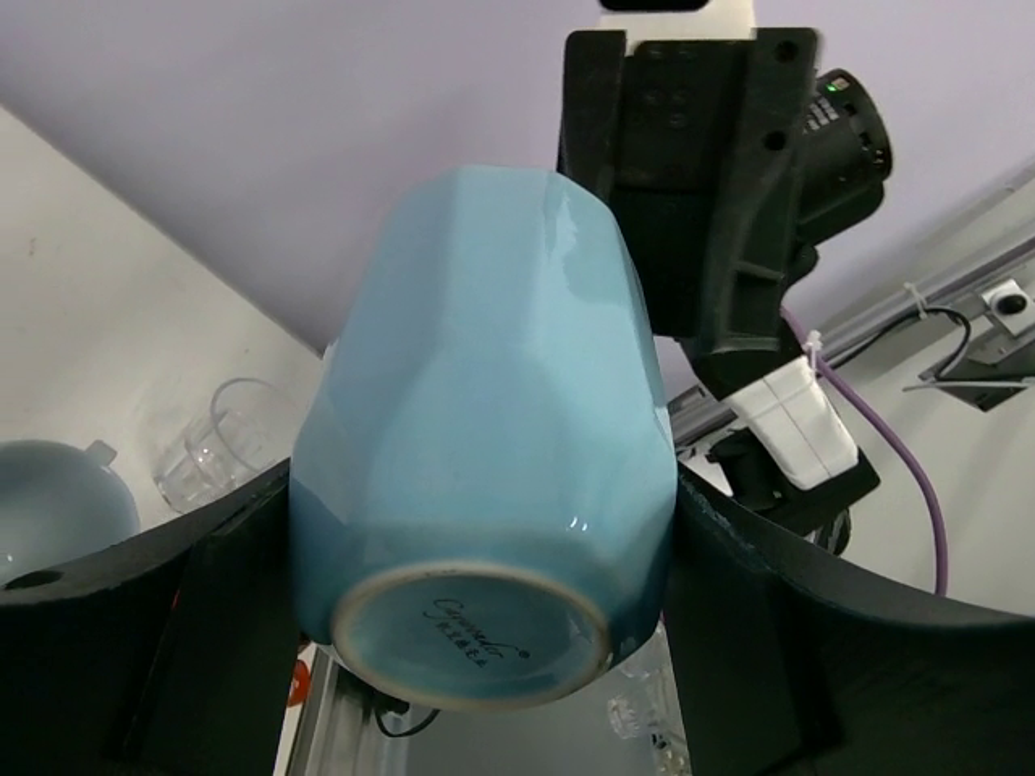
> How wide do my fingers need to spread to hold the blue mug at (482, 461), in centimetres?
roughly 6.6 cm
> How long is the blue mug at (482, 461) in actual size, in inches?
I'd put the blue mug at (482, 461) at 4.9 in.
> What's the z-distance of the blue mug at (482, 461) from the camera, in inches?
Looks like 3.9 in.
